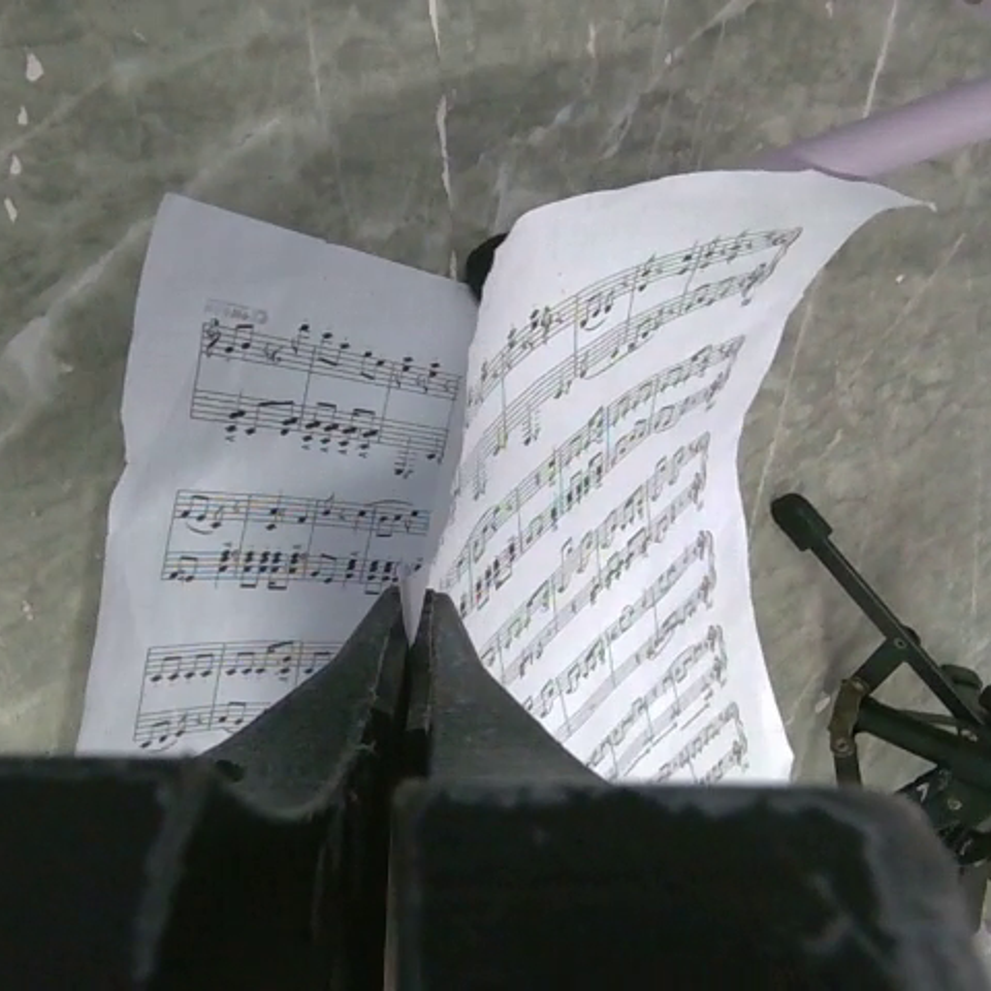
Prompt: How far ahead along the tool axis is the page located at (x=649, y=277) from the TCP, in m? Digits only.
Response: 0.101

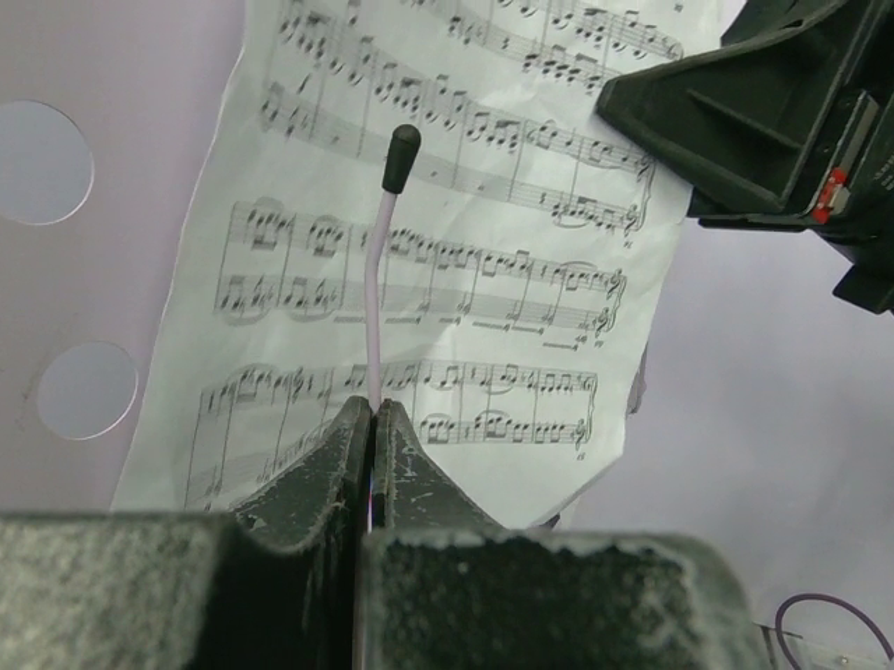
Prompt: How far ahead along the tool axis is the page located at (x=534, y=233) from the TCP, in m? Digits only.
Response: 0.086

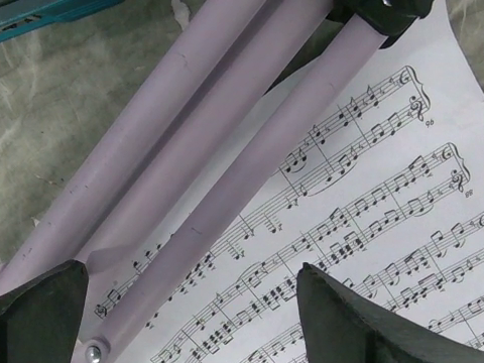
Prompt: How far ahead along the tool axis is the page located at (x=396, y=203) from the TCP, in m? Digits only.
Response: 0.055

